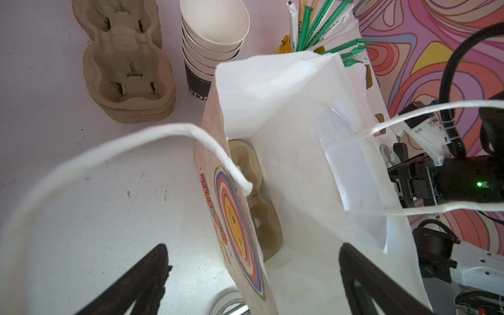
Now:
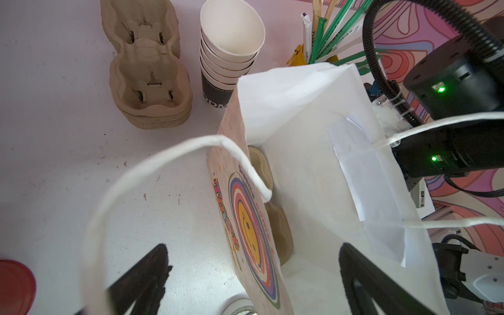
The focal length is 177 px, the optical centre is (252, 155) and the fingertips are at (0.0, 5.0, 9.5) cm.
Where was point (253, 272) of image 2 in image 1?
[240, 265]
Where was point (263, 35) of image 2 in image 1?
[248, 23]
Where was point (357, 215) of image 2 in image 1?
[342, 205]
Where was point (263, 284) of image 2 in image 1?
[250, 277]
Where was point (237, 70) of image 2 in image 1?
[222, 60]
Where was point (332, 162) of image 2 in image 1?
[318, 153]
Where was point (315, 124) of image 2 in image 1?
[301, 115]
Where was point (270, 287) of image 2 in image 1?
[256, 280]
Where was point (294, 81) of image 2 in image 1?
[277, 70]
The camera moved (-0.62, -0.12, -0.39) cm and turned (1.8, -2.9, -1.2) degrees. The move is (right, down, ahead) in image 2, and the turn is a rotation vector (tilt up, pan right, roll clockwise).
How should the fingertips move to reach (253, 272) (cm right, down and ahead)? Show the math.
In image 1: (240, 265)
Lens distortion: small
With the camera's turn undone = (240, 265) rotated by (-1.8, 2.9, 1.2) degrees = (246, 272)
Shift in x = 246 - 253 = -7 px, too small to triangulate
Depth by eye ≈ 18.7 cm
Right of the camera ≈ 0.0 cm
Down from the camera ≈ 11.6 cm
From the fingertips = (right, down, depth) - fingertips = (0.0, 11.6, 18.7) - (0.0, 5.0, 9.5) = (0.0, 6.6, 9.2) cm
Between the fingers? no
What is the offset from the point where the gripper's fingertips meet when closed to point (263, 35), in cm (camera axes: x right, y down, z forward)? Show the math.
In image 1: (248, 23)
Lens distortion: small
With the camera's turn undone = (248, 23) rotated by (-1.8, 2.9, 1.2) degrees = (260, 31)
Shift in y = 31 - 35 = -4 px, too small to triangulate
Depth by eye ≈ 24.8 cm
Right of the camera ≈ 1.5 cm
Down from the camera ≈ -15.8 cm
From the fingertips = (right, down, depth) - fingertips = (1.5, -15.8, 24.8) - (0.0, 5.0, 9.5) = (1.5, -20.8, 15.3) cm
Between the fingers? no
